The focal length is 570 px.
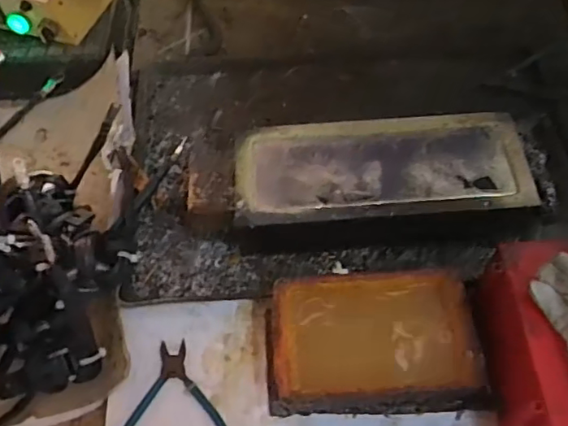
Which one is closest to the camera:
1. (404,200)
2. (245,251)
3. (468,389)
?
(468,389)

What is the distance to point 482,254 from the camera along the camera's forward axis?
2.252 feet

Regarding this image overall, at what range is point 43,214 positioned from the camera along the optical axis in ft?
2.289

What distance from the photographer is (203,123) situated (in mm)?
836

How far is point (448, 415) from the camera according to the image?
59.5 centimetres

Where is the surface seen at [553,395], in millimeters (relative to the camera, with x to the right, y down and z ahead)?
(234, 158, 482)

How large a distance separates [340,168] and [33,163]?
0.456 metres

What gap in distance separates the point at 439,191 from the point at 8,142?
0.629 meters

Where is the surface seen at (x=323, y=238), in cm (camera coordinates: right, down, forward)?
(4.9, 3.1, 69.5)

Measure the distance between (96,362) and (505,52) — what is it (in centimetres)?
72.2

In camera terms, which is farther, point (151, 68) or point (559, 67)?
point (151, 68)

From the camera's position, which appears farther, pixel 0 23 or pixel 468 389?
pixel 0 23

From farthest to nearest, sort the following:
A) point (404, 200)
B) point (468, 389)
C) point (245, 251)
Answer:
point (245, 251), point (404, 200), point (468, 389)

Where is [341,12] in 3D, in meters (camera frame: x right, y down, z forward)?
(0.099, -0.343, 0.971)

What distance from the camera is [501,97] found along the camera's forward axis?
80.0cm

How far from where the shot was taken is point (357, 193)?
2.144ft

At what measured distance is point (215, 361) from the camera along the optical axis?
644 mm

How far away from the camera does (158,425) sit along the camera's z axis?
0.607m

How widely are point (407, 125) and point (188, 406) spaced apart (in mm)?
411

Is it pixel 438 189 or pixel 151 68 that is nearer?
pixel 438 189

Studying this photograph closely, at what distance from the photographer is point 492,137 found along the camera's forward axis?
0.682 meters

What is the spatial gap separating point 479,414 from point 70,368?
43.4 cm

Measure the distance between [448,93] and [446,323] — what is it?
402mm
